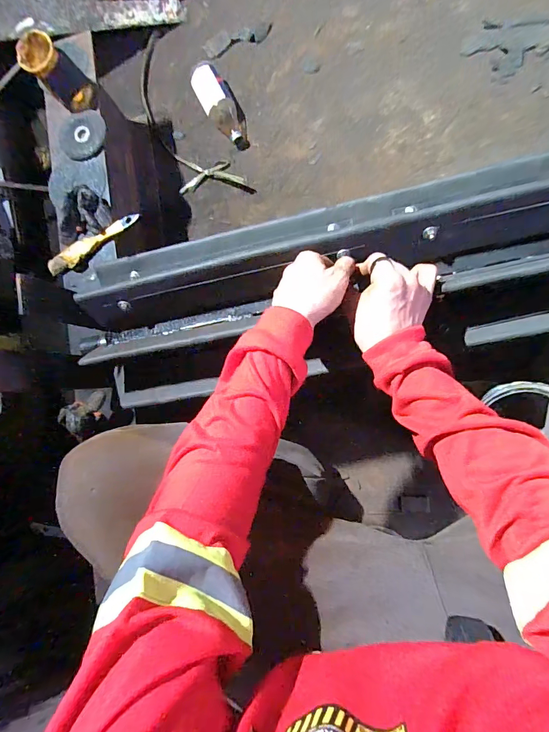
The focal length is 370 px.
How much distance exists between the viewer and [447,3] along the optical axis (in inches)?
29.48

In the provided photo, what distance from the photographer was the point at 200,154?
815 millimetres

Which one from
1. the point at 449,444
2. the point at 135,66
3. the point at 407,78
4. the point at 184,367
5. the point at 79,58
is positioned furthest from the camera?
the point at 135,66

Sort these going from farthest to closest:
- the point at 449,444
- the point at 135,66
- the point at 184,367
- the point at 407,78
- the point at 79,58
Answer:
the point at 135,66, the point at 407,78, the point at 79,58, the point at 184,367, the point at 449,444

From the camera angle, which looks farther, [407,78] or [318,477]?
[407,78]

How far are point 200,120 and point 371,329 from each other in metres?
0.730

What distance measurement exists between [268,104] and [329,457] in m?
0.772

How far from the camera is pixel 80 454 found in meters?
0.336

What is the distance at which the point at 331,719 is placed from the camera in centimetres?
20.9

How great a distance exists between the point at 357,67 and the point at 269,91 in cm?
19.0

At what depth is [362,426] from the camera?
72.8 cm

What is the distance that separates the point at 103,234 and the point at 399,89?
2.166 ft

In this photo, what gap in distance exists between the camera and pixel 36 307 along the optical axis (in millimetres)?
836

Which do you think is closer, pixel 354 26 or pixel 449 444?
pixel 449 444

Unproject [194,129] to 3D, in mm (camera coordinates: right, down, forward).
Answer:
(-180, -529, 824)

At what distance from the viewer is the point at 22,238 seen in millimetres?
818

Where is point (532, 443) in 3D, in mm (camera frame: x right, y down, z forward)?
(221, 67, 315)

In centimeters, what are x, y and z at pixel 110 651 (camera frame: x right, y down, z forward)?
(-9.0, 15.6, 20.2)

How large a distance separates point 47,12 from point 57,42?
0.956 feet

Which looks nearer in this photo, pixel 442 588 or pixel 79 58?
pixel 442 588

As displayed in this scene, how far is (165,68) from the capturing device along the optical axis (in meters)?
0.842

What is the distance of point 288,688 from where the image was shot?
0.855ft

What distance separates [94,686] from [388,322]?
1.122ft
